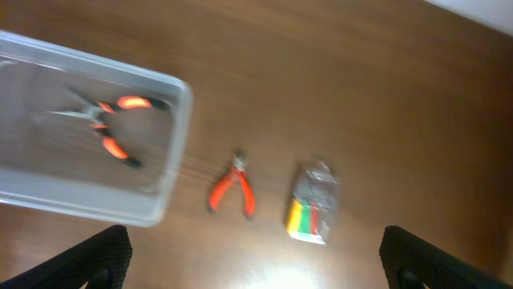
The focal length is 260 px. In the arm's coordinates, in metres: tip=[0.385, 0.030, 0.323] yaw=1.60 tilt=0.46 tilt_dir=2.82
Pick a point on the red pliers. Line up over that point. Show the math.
Red pliers: at (237, 168)
Going straight down, the gripper lands at: (220, 165)
Gap right in the picture ≈ 0.028 m
Gap up in the picture ≈ -0.005 m
Picture right, in the arm's axes = (cos(yaw), sin(yaw)) = (cos(1.60), sin(1.60)) = (-0.029, 1.000)
Picture up, in the arm's axes = (-sin(yaw), cos(yaw)) = (-1.000, -0.029)
Move = gap right × picture right + gap up × picture up = 0.028 × (-0.029, 1.000) + (-0.005) × (-1.000, -0.029) = (0.004, 0.028) m
Goal = tip + move = (0.385, 0.030) + (0.004, 0.028) = (0.389, 0.058) m
Length of the move = √(0.004² + 0.028²) = 0.028 m
Lined up to begin with (within 0.02 m)? 0.028 ≥ 0.02, so no
